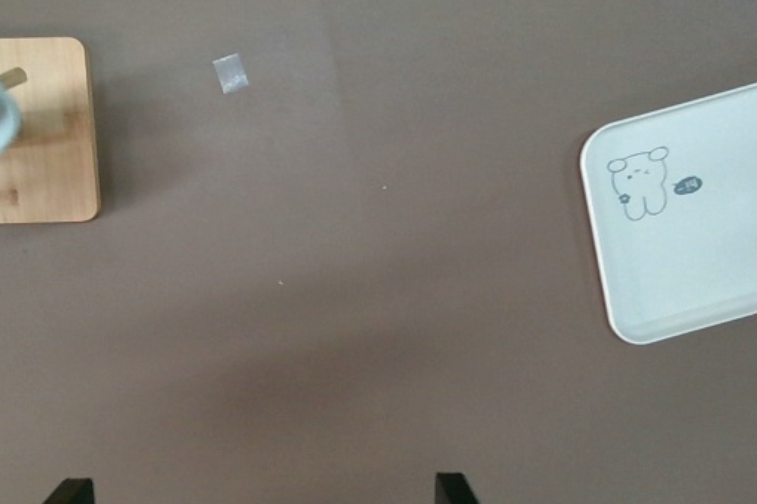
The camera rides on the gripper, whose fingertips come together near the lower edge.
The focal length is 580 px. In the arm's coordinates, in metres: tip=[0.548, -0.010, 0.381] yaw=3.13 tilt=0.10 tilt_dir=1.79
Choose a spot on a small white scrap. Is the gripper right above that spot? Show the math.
Small white scrap: pixel (229, 67)
Going straight down, the gripper lands at: (284, 262)
Error right in the picture ≈ -0.043 m
Error up in the picture ≈ 0.178 m
Picture right, in the arm's axes = (cos(yaw), sin(yaw)) = (cos(3.13), sin(3.13)) = (-1.000, 0.012)
Picture up, in the arm's axes = (-sin(yaw), cos(yaw)) = (-0.012, -1.000)
Move = error right * picture right + error up * picture up = -0.043 * (-1.000, 0.012) + 0.178 * (-0.012, -1.000) = (0.041, -0.179) m
New position = tip + move = (0.548, -0.010) + (0.041, -0.179) = (0.589, -0.189) m
Length of the move = sqrt(0.041^2 + (-0.179)^2) = 0.184 m
Lined up (within 0.02 m)? 0.184 >= 0.02, so no
